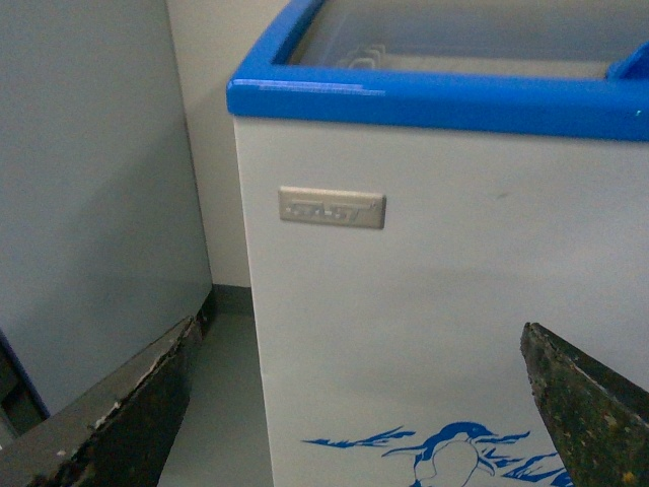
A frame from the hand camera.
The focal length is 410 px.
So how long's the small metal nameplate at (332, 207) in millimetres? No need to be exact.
A ruler laid along the small metal nameplate at (332, 207) would read about 73 mm.
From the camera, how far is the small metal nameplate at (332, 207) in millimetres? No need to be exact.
The scene depth at the small metal nameplate at (332, 207) is 278 mm.
